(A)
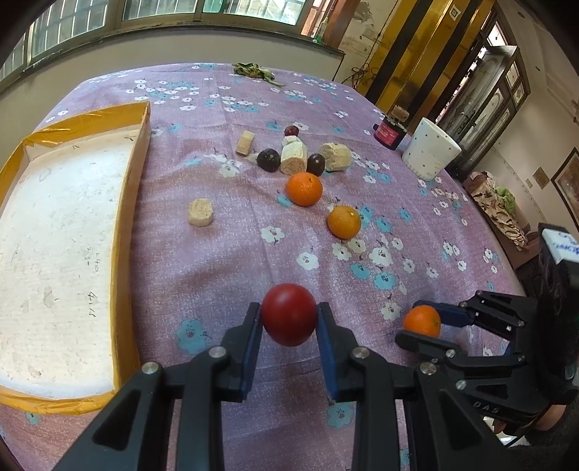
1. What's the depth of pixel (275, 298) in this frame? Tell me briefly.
Roughly 105 millimeters from the viewpoint.
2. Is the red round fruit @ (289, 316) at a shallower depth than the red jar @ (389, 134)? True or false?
True.
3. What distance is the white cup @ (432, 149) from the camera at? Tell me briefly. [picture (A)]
The white cup @ (432, 149) sits about 335 millimeters away.
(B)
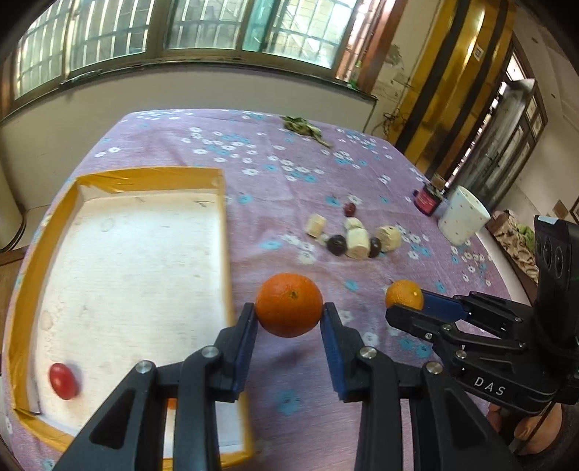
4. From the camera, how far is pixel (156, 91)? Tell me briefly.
861 millimeters from the camera.
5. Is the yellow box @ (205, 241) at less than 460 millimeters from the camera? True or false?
True.
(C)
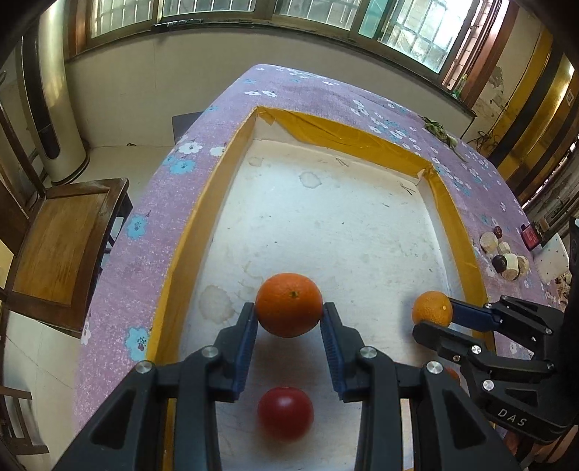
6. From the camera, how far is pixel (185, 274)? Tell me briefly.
111 millimeters from the camera.
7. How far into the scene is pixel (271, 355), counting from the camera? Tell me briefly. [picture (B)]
Close to 178 millimeters.
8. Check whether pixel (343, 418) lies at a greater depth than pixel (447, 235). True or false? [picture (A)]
False.
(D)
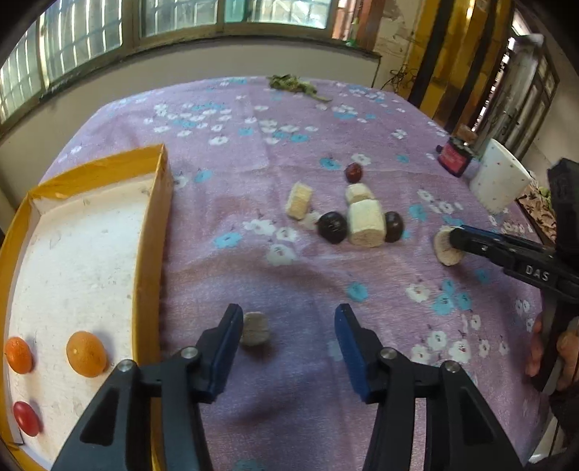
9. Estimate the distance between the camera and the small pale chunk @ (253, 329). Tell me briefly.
Estimated at 125 millimeters.
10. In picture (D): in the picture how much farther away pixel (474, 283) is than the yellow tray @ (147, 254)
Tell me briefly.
Roughly 55 millimeters.
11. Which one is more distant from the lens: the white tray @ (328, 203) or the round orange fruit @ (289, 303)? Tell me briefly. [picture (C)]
It would be the white tray.
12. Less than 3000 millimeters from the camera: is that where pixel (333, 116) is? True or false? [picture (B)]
True.
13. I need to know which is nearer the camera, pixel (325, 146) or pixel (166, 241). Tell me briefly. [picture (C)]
Closer: pixel (166, 241)
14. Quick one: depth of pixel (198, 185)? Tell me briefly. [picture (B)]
That's 287 millimeters.
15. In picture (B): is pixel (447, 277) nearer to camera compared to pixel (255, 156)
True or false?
True.
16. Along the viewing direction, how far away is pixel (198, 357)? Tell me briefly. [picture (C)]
Depth: 69 millimeters.
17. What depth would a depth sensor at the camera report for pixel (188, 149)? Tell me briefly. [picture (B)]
Pixel (188, 149) sits about 372 millimeters away.
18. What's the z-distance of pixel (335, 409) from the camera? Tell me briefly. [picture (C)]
Pixel (335, 409) sits about 106 millimeters away.
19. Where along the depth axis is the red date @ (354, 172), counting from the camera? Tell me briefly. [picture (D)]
Its depth is about 230 millimeters.
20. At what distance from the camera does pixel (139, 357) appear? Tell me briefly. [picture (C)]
95 millimeters or so.
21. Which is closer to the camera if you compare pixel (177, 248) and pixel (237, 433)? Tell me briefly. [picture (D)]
Pixel (237, 433), I think.
